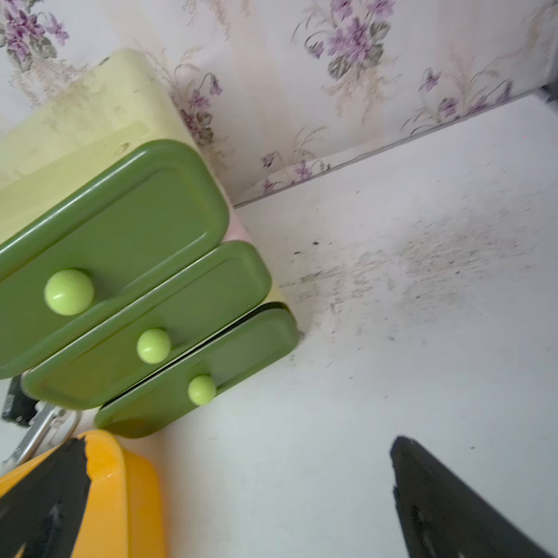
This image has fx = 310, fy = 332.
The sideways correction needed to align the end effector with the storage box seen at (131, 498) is 77 millimeters left.
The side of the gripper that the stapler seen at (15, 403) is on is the left.
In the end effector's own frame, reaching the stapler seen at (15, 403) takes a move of 276 millimeters left, 220 millimeters down and 220 millimeters forward.
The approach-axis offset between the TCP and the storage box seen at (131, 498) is 77 millimeters.
